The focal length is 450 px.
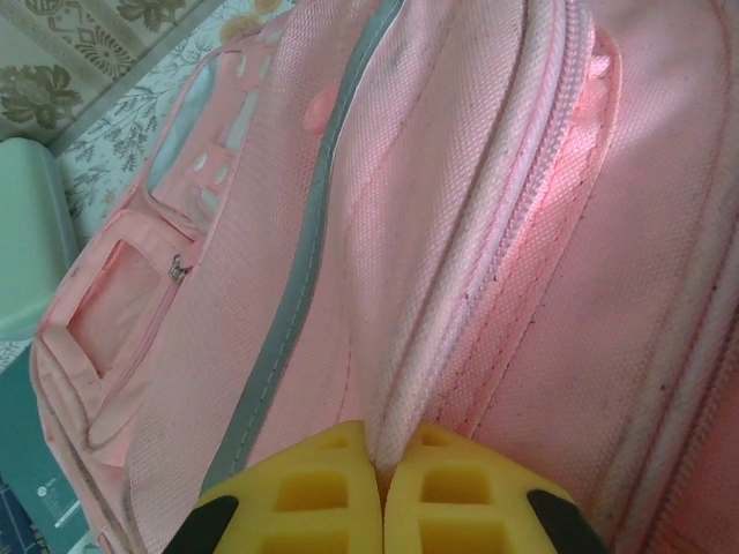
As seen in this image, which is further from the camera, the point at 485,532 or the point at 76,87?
the point at 76,87

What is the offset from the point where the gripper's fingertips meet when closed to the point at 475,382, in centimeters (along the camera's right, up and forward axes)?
(2.0, 1.2, 0.4)

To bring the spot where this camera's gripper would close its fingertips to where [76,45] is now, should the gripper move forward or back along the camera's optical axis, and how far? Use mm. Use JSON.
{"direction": "forward", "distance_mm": 311}

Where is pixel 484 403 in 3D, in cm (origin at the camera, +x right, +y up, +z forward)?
(2.4, -2.8, 9.8)

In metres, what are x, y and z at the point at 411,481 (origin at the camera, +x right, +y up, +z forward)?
(0.006, -0.030, 0.066)

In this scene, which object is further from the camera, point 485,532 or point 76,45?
point 76,45

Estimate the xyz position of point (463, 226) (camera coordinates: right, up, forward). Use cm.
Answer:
(1.6, 0.9, 7.8)

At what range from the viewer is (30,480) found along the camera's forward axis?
345mm

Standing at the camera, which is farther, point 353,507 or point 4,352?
point 4,352

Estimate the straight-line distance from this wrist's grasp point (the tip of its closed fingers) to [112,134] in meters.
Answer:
0.442

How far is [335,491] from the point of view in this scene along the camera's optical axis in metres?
0.070

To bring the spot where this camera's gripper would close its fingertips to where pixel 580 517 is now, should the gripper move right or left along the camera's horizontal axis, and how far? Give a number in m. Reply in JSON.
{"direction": "right", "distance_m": 0.025}

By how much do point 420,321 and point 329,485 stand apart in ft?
0.099

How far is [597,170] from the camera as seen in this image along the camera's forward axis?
10.8 centimetres

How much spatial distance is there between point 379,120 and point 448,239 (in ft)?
0.139

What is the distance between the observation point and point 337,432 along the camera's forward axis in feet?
0.273

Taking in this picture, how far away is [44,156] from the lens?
0.391m

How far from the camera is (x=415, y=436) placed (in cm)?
8.0

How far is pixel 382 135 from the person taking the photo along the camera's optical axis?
105 mm

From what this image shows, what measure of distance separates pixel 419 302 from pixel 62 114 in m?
0.506

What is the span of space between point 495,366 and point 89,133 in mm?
469

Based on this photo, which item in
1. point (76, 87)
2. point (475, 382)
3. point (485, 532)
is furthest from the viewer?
point (76, 87)

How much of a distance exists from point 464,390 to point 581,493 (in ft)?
0.095

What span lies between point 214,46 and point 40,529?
1.404ft

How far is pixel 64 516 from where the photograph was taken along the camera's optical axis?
0.335 metres

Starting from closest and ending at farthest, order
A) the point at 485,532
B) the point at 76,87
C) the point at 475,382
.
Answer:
the point at 485,532
the point at 475,382
the point at 76,87

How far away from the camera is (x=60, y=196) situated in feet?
1.270
